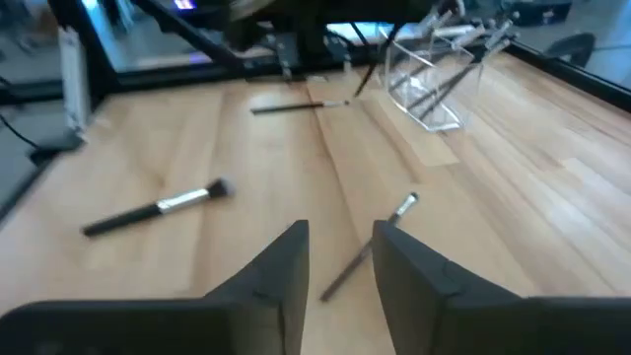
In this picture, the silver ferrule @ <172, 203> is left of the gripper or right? left
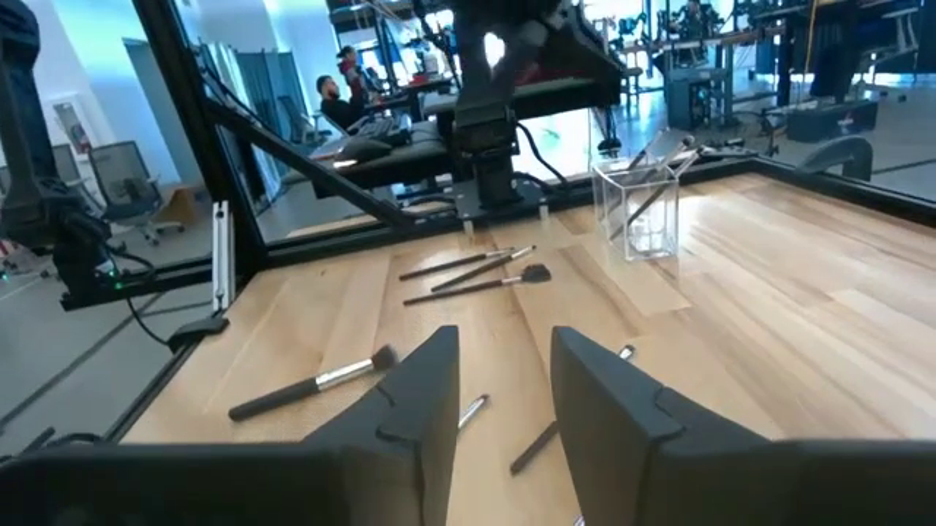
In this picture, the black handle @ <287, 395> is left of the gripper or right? left
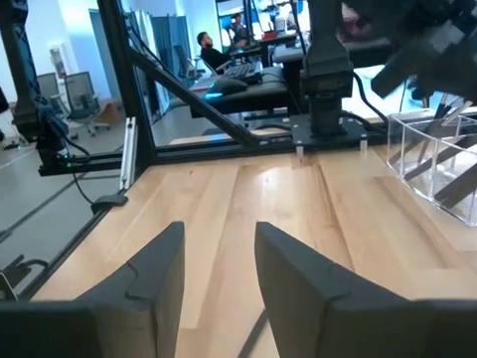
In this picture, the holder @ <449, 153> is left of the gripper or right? right
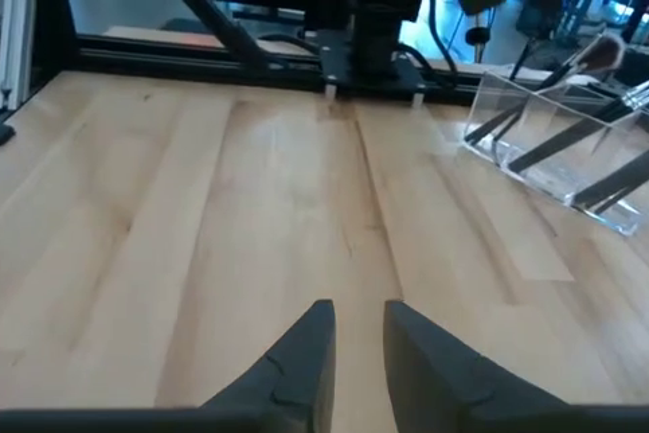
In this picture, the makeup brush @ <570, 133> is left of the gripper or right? right
